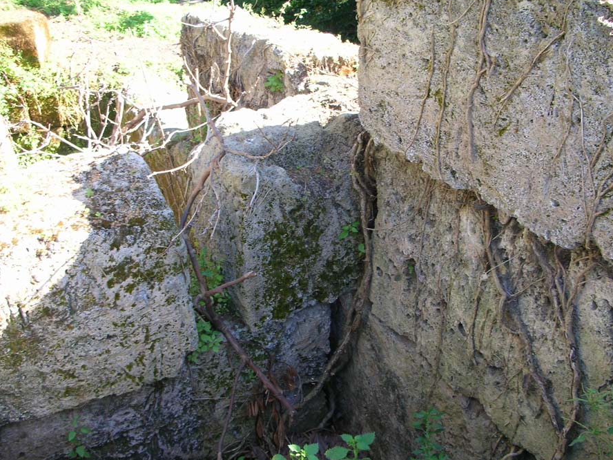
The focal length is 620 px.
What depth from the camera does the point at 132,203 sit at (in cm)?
309

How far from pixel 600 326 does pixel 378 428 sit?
1880mm

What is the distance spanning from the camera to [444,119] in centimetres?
280

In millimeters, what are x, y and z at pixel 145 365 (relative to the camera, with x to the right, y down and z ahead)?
(-837, 702, 3220)

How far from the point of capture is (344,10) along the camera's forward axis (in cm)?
1165

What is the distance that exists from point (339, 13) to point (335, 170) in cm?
877

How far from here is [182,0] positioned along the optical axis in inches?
517

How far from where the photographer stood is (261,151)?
141 inches

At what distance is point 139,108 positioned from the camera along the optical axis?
4.24 metres

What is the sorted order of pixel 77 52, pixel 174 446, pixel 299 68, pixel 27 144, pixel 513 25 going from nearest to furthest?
pixel 513 25
pixel 174 446
pixel 299 68
pixel 27 144
pixel 77 52

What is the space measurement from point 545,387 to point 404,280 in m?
1.01

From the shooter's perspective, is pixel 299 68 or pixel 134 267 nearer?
pixel 134 267

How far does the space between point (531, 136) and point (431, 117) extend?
586mm

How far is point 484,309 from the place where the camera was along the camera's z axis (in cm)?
291

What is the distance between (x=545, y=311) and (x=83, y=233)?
212 centimetres

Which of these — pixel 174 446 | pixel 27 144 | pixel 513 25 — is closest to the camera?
pixel 513 25

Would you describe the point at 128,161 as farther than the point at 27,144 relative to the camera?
No

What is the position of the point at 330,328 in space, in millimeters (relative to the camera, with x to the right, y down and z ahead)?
(154, 636, 3984)

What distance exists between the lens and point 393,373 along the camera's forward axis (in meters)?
3.68

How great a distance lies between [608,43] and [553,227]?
2.30ft

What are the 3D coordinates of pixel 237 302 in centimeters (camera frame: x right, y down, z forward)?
(-40, 43, 362)

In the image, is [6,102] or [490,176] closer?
[490,176]

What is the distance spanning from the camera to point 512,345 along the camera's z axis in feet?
9.20
